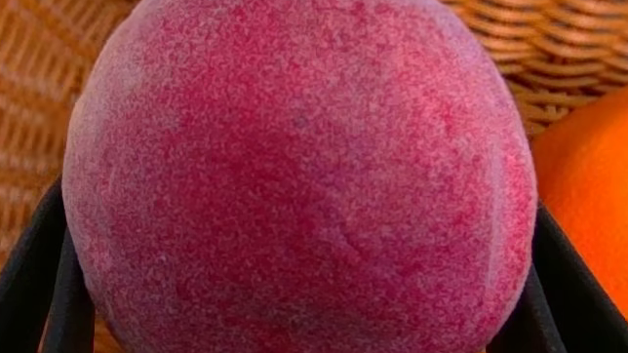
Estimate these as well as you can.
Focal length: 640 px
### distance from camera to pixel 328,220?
81 millimetres.

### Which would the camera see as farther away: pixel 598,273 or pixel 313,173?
Pixel 598,273.

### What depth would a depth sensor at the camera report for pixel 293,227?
81 millimetres.

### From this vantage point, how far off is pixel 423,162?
84 millimetres.

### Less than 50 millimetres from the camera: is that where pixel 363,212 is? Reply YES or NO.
NO.

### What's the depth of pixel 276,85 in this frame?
81 millimetres.

